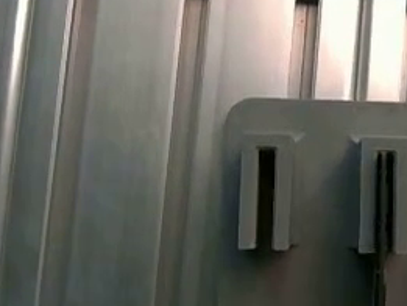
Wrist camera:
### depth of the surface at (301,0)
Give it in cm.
22

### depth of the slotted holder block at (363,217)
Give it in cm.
18

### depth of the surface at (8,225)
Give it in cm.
23

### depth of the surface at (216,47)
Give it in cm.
22

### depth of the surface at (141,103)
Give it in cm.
22

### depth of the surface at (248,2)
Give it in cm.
22

